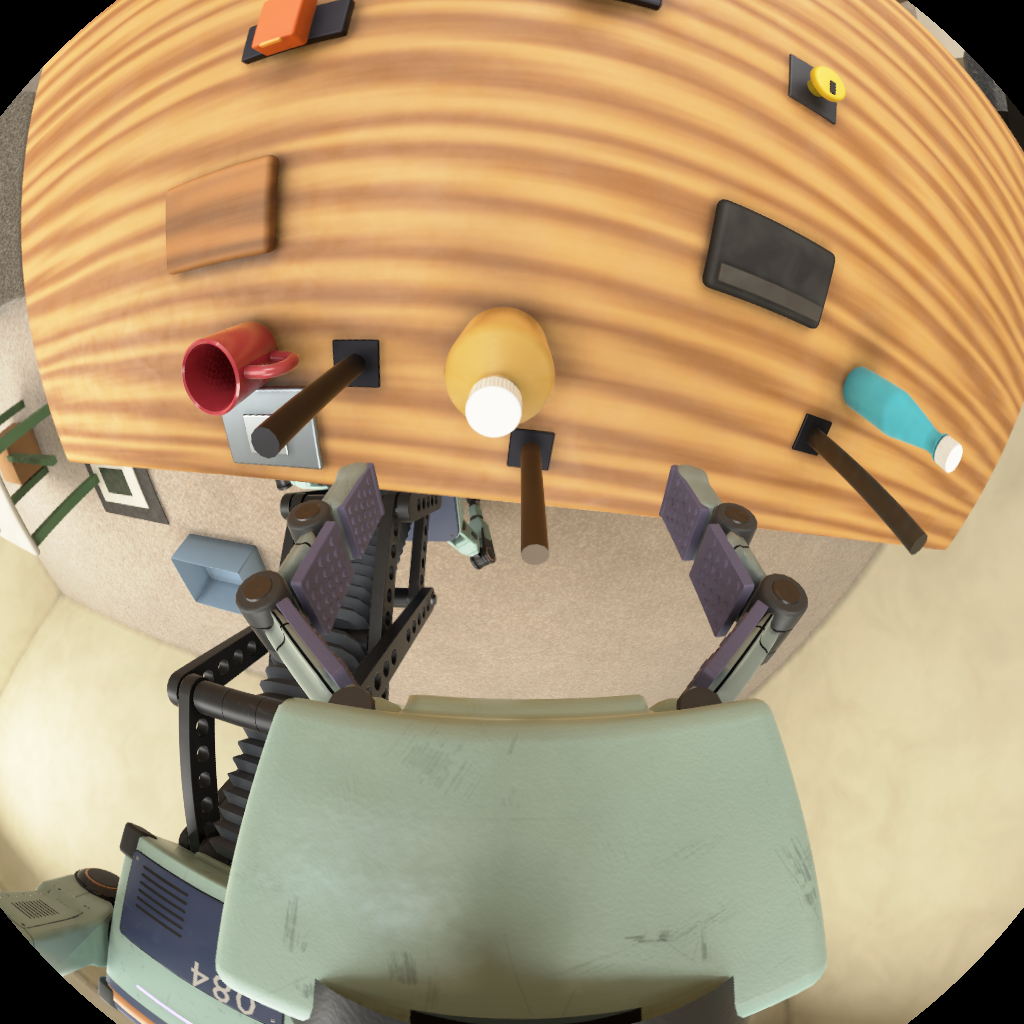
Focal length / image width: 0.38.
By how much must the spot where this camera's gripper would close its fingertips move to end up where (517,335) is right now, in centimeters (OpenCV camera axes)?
(-0.1, -9.2, 6.9)

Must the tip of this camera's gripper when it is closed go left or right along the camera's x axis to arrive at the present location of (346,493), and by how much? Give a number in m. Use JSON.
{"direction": "left", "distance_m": 0.057}

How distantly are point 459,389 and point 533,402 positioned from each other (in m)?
0.04

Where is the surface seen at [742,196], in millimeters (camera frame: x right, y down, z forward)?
(186, -254, 201)

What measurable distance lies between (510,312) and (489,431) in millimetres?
115

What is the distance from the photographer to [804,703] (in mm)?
1798

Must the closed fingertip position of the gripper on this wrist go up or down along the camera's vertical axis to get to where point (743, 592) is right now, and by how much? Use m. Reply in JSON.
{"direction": "down", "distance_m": 0.029}

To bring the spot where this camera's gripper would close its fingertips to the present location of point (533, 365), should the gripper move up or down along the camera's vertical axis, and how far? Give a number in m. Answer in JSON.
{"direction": "up", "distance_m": 0.075}

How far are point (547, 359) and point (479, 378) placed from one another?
0.147ft

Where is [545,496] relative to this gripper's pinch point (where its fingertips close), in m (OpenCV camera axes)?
(0.029, -0.006, 0.247)

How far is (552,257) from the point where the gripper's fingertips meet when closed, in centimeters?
21.6

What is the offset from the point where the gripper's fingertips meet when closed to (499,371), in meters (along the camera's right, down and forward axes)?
(-0.011, -0.067, 0.063)

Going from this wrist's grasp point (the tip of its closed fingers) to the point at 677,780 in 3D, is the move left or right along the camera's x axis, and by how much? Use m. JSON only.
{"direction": "right", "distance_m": 0.017}

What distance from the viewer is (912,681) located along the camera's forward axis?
104.5 centimetres

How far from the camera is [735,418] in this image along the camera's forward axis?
32.6cm

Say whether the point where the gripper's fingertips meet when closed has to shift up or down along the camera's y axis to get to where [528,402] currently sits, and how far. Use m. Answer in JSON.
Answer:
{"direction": "up", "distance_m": 0.055}

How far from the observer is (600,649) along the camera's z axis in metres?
1.87

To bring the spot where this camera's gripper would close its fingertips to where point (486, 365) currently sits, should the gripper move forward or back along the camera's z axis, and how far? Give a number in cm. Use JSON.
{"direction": "forward", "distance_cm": 6.5}

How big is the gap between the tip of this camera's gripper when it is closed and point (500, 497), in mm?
250

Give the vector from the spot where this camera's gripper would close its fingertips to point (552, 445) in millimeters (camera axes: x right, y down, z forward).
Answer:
(33, -51, 208)
